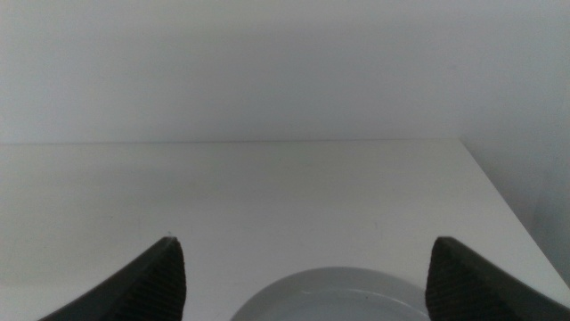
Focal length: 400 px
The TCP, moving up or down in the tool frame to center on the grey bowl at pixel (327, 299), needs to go 6 inches down.
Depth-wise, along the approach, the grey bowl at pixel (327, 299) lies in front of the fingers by 7 inches.
